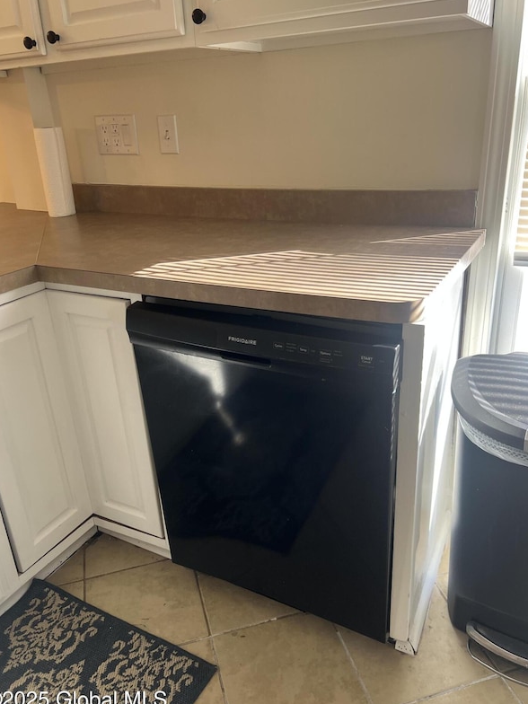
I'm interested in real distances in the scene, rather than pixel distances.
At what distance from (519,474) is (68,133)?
1.86 meters

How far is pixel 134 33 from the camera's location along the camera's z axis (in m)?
1.45

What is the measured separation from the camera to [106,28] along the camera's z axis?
149 cm

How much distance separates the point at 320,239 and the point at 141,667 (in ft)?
3.86

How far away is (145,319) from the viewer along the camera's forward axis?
4.32 feet

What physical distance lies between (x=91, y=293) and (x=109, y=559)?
859 mm

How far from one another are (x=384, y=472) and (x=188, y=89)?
1.32 metres

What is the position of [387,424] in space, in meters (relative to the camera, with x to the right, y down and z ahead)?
(0.24, 0.14, 1.12)

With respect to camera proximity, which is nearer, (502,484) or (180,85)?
(502,484)

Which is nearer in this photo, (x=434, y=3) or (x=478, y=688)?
(x=434, y=3)

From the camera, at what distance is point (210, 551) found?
1.54 meters

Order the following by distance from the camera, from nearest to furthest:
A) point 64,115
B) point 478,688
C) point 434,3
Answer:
point 434,3 < point 478,688 < point 64,115

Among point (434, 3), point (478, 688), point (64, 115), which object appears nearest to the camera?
point (434, 3)

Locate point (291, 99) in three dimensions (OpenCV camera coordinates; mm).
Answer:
(78, -721, 1636)

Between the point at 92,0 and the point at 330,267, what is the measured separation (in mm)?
958

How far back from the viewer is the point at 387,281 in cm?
114

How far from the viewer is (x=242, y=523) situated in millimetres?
1437

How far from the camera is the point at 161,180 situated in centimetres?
196

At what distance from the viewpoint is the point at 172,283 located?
1.26 m

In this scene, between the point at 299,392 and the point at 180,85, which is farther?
the point at 180,85

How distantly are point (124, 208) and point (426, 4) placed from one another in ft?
4.13

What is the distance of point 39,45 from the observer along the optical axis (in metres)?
1.62

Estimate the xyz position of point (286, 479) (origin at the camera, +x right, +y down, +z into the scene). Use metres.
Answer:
(0.05, 0.29, 1.31)
